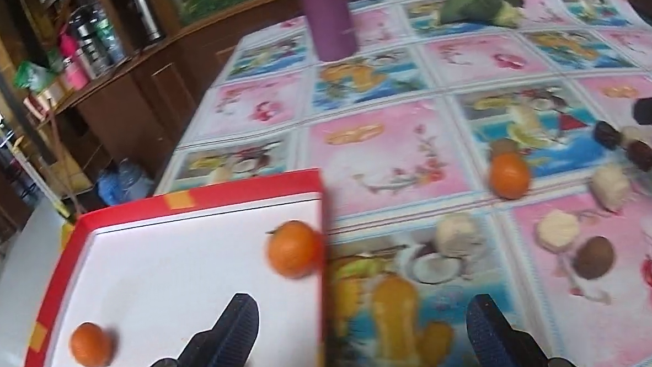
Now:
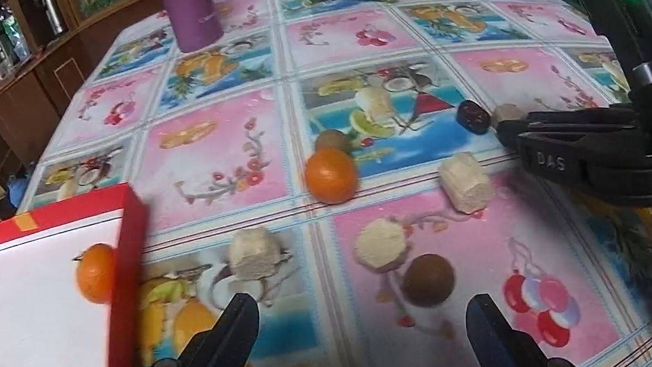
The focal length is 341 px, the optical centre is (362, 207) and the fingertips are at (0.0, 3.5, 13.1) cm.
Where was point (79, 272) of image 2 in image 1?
[271, 245]
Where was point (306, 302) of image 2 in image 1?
[500, 276]
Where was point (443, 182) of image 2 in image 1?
[595, 186]
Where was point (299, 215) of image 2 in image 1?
[483, 207]
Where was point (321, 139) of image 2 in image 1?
[498, 145]
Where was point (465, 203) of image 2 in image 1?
[613, 202]
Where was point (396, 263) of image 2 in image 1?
[568, 246]
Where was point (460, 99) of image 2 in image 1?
[593, 120]
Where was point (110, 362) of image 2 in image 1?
[320, 329]
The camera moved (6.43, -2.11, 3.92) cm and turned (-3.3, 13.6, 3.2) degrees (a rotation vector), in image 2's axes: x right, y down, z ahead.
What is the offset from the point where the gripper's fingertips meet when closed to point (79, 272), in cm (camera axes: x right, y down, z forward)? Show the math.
In image 1: (271, 245)
Lens distortion: too large to triangulate
Estimated depth: about 14.1 cm
Right of the camera: about -16.1 cm
Down from the camera: about 3.7 cm
From the fingertips = (right, down, depth) - fingertips = (-16.1, 3.7, 14.1) - (0.0, 3.5, 13.1) = (-16.1, 0.2, 1.0) cm
Between the fingers? no
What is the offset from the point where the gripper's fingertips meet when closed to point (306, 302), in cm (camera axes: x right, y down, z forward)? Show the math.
In image 1: (500, 276)
Lens distortion: too large to triangulate
Estimated depth: about 16.4 cm
Right of the camera: about -2.8 cm
Down from the camera: about 4.7 cm
From the fingertips = (right, down, depth) - fingertips = (-2.8, 4.7, 16.4) - (0.0, 3.5, 13.1) = (-2.8, 1.2, 3.3) cm
Between the fingers? no
